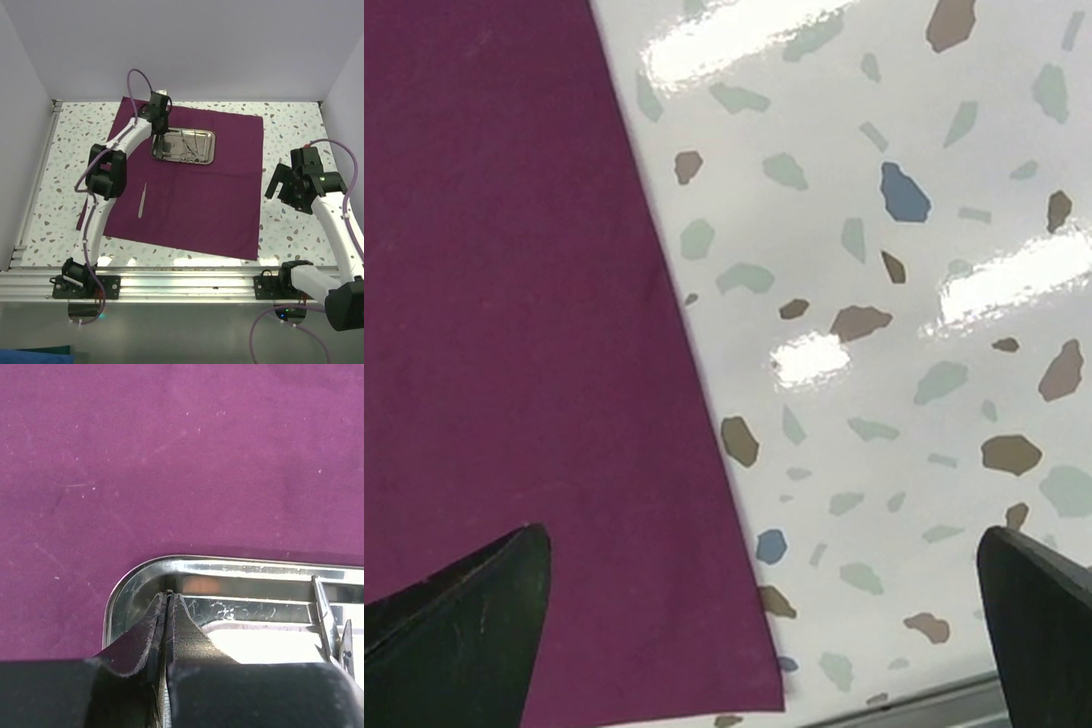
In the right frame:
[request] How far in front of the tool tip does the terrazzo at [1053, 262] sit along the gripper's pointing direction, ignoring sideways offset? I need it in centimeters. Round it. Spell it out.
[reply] thirteen centimetres
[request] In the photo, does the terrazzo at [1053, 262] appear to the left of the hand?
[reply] no
